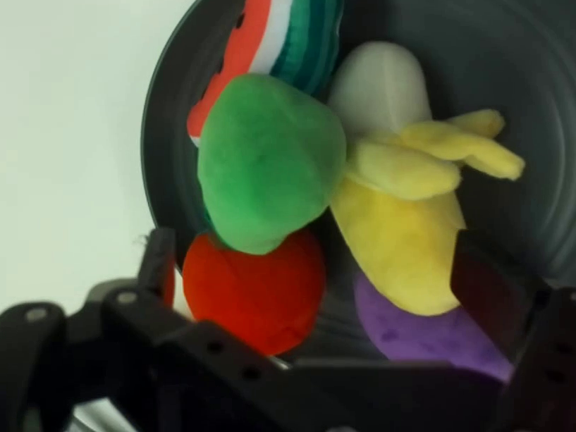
Query: which one closer to camera, the purple toy at (429, 333) or the pear? Answer in a sentence.
Result: The nearer one is the pear.
Query: I'd like to know the distance between the pear at (268, 160) and the banana at (396, 235). No need to be exact. Answer in a sentence.
Result: I get 3 inches.
Query: I'm about to grab the pear. How wide is it? No need to be exact. Tell me briefly.
Result: Best guess: 2 inches.
Query: I'm trying to figure out if the red toy at (254, 291) or the banana is closer to the camera. Which? Tell me briefly.
Result: the banana
